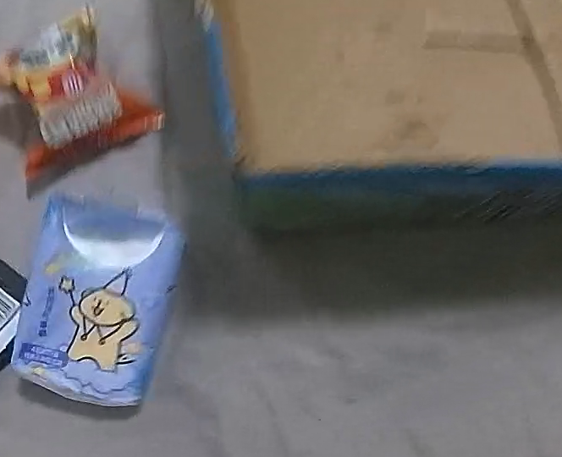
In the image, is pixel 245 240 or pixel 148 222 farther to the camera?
pixel 245 240

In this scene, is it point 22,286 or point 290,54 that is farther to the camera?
point 290,54

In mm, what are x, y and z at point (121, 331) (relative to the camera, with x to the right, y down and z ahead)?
(-75, 48, 236)

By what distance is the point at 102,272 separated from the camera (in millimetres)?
242

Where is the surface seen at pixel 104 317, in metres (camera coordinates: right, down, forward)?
(-0.084, 0.042, 0.236)

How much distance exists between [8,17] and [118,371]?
0.278m

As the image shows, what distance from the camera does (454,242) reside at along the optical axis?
28.2 centimetres

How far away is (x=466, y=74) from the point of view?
1.022 feet

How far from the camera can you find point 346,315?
0.886 feet

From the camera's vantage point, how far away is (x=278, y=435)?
9.93 inches

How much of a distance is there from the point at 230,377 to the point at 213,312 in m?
0.035

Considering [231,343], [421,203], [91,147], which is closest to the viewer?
[421,203]

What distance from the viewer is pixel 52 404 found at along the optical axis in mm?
254

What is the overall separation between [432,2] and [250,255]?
217 millimetres

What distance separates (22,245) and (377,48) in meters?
0.250

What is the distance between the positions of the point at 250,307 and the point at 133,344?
0.066m

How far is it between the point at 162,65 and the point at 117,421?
0.706 feet

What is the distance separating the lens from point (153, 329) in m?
0.239

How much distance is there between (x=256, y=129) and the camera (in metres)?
0.297

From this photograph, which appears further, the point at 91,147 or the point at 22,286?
the point at 91,147

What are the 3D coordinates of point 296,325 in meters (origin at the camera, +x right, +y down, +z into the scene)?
(0.009, 0.049, 0.268)

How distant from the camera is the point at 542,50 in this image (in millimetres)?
319

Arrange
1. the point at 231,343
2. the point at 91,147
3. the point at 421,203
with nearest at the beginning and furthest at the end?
the point at 421,203 → the point at 231,343 → the point at 91,147
